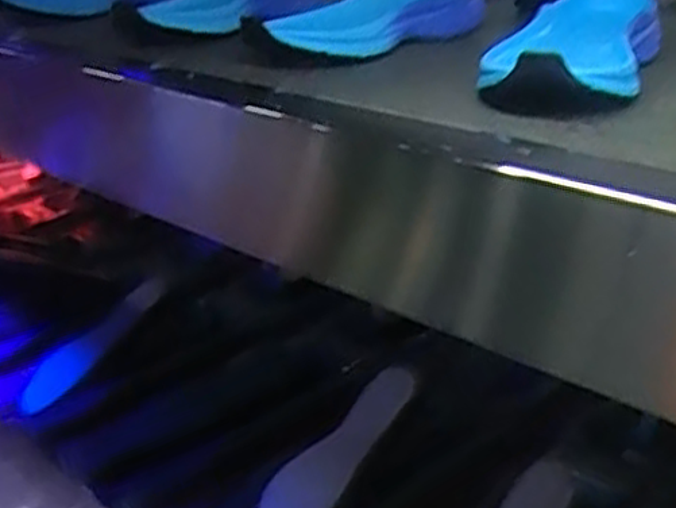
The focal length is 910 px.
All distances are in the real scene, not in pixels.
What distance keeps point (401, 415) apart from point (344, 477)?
0.096 metres

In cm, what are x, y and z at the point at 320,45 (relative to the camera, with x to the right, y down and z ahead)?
(-1.2, -14.6, 63.2)

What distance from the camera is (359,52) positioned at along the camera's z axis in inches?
26.07

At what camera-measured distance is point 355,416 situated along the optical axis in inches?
37.18

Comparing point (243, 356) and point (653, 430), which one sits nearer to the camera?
point (653, 430)

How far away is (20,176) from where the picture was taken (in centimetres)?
203.6

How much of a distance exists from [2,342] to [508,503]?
2.462ft

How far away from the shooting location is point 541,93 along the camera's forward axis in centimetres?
50.1

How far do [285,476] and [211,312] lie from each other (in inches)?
16.89

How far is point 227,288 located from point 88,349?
0.729 ft

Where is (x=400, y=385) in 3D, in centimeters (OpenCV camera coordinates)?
(6.5, 13.9, 96.2)

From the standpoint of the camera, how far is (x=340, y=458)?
2.997ft

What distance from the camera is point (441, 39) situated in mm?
724

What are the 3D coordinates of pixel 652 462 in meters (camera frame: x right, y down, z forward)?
(0.333, 0.221, 0.972)

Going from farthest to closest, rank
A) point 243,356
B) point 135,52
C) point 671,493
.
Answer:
1. point 243,356
2. point 671,493
3. point 135,52

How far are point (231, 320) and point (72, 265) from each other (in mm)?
342

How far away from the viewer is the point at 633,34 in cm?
57.9

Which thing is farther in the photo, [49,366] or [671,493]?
[49,366]

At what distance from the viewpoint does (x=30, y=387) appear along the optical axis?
1.159 m

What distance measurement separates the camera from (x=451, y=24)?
733mm

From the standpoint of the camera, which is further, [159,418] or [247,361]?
[247,361]

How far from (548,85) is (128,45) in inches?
17.16

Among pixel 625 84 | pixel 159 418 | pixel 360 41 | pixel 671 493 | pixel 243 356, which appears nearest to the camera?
pixel 625 84
